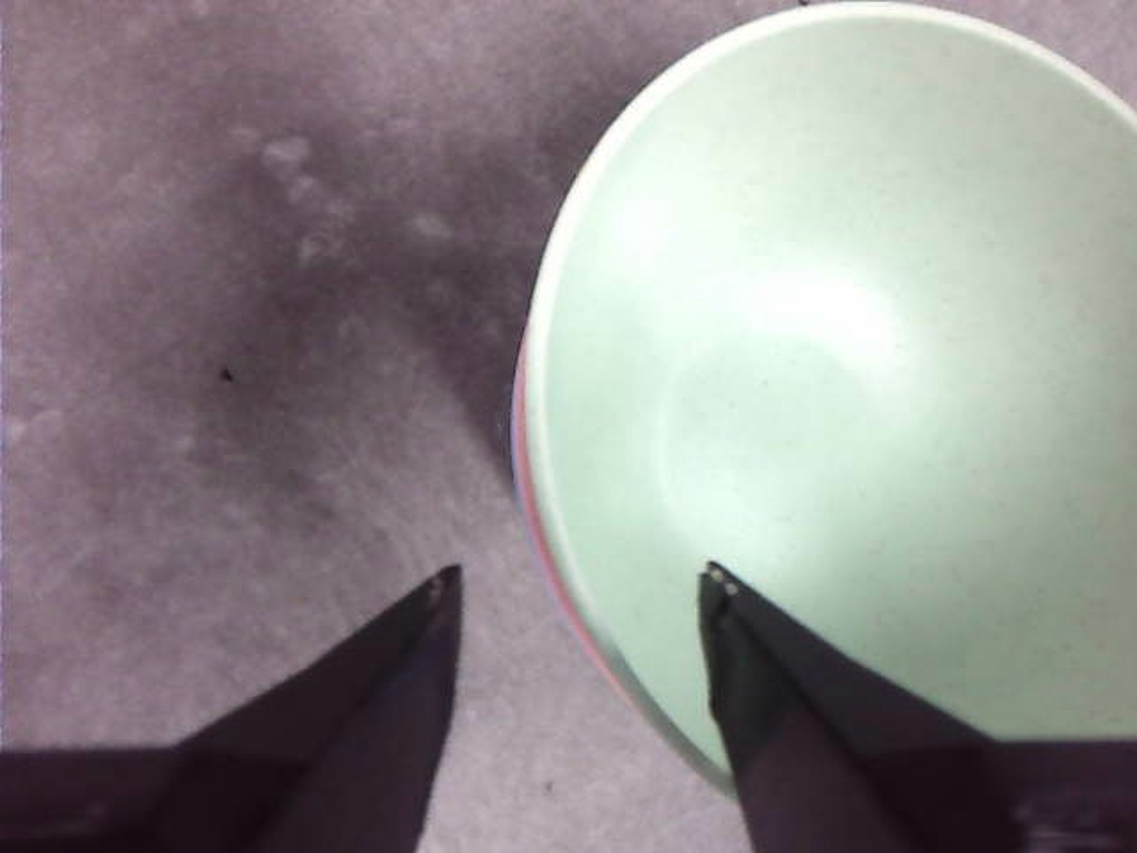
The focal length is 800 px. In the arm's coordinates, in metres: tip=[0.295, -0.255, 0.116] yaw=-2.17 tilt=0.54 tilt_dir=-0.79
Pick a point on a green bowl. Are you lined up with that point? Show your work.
Green bowl: at (830, 354)
Going straight down, the gripper lands at: (581, 591)
Error right in the image ≈ 0.081 m
Error up in the image ≈ 0.064 m
Image right, in the arm's axes = (cos(yaw), sin(yaw)) = (cos(-2.17), sin(-2.17)) = (-0.564, -0.826)
Image up, in the arm's axes = (-sin(yaw), cos(yaw)) = (0.826, -0.564)
Move = error right · image right + error up · image up = 0.081 · (-0.564, -0.826) + 0.064 · (0.826, -0.564) = (0.007, -0.103) m
Target = tip + move = (0.295, -0.255) + (0.007, -0.103) = (0.302, -0.358) m
Length of the move = √(0.007² + (-0.103)²) = 0.103 m
Lined up (within 0.02 m)? 0.103 ≥ 0.02, so no
